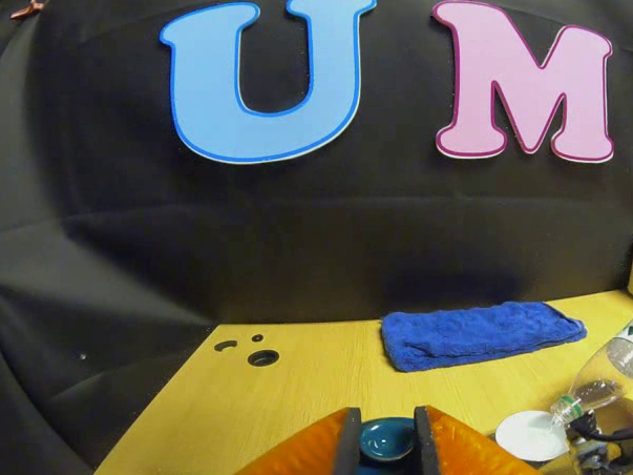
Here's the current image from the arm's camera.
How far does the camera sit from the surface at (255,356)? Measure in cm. 53.9
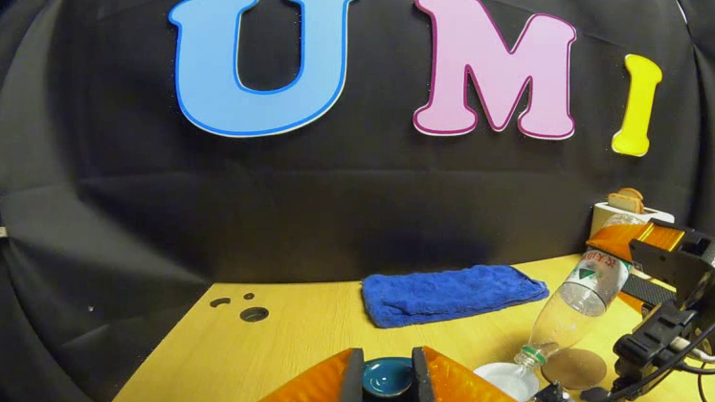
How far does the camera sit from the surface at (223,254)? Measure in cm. 57.3
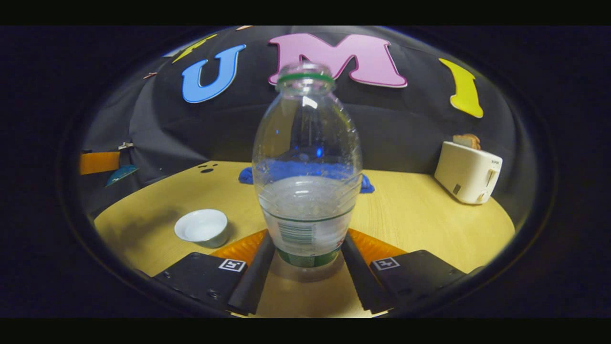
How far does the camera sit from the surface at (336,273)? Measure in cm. 13.0
